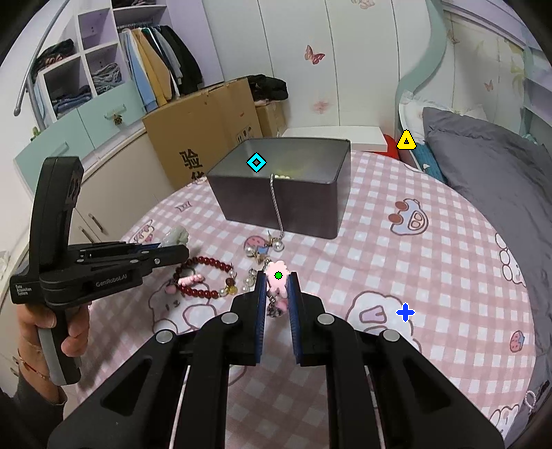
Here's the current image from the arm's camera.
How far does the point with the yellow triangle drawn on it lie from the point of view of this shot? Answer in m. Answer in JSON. {"result_m": 0.917}
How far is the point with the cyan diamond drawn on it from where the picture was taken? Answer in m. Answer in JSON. {"result_m": 0.225}
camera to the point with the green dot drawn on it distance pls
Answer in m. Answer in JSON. {"result_m": 0.130}
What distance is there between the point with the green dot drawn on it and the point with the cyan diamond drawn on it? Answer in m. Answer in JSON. {"result_m": 0.139}
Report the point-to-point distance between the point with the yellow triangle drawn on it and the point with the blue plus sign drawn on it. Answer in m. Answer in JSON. {"result_m": 1.113}
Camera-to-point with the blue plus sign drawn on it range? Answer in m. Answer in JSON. {"result_m": 0.137}
